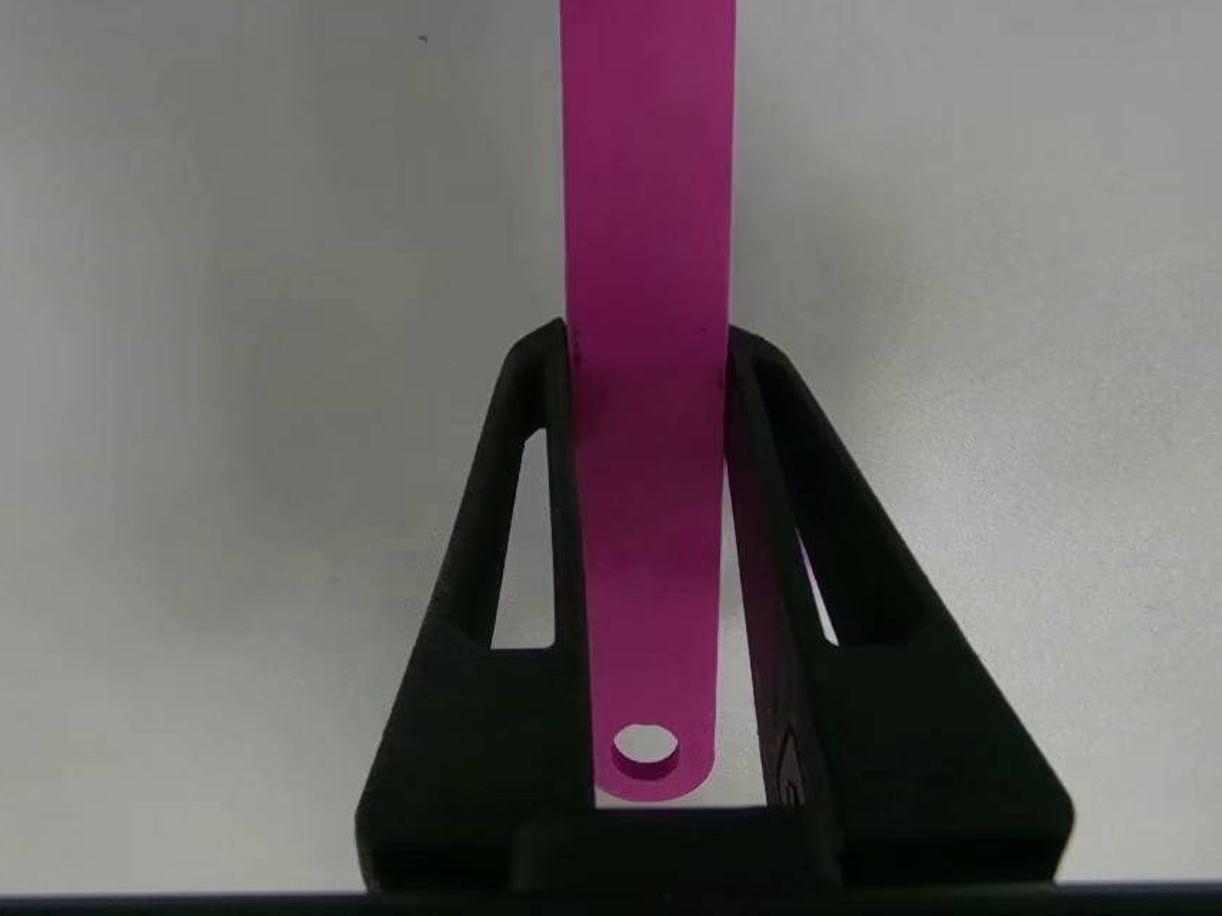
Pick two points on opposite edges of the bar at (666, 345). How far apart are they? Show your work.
Real size ~ 2.0 cm
Edges: (569, 345), (728, 345)
Apparent size = 728 - 569 = 159 px
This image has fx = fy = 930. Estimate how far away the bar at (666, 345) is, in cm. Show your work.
Distance from the camera = focal length * real size / apparent size = 930 * 2.0 / 159 = 11.7 cm
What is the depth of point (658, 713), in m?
0.136
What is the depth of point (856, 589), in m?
0.093
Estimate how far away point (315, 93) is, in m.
0.144
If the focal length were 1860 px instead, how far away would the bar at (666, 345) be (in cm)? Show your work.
Distance from the camera = focal length * real size / apparent size = 1860 * 2.0 / 159 = 23.4 cm
